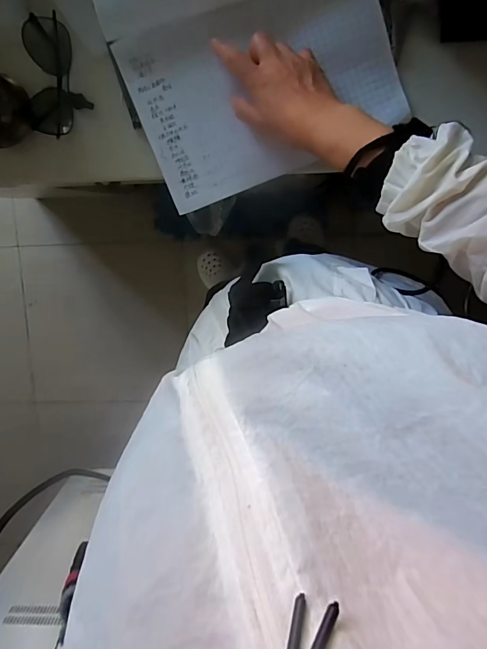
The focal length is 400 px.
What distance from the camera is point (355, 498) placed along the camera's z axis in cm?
17.7

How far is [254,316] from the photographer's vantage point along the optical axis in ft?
1.124

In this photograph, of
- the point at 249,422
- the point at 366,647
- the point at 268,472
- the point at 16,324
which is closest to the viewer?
the point at 366,647

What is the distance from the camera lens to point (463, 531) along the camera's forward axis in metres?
0.157

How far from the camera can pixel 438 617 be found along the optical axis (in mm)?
140

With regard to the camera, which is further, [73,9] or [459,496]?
[73,9]

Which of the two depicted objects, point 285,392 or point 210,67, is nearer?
point 285,392

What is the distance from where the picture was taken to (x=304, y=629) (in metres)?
0.141

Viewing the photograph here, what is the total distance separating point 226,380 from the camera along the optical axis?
0.751ft

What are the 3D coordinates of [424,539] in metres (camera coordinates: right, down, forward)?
(0.065, 0.075, 0.161)

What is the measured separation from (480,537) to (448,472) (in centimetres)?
2.1

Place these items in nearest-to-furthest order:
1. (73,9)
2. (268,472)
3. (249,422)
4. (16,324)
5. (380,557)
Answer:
(380,557) < (268,472) < (249,422) < (73,9) < (16,324)

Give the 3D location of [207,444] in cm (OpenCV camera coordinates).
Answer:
(-1.9, 5.7, 21.3)

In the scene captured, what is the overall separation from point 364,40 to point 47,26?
36.1cm

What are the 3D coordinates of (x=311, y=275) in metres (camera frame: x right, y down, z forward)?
(0.069, -0.052, 0.409)

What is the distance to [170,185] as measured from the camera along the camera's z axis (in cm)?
45.5

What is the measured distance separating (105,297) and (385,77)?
149.1 cm

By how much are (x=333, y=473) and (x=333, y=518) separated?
20mm

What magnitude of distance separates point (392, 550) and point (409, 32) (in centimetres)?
50.3

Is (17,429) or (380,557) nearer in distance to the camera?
(380,557)

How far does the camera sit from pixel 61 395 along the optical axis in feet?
5.537

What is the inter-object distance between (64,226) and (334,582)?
159.1cm

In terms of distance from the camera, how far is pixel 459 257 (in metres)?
0.328
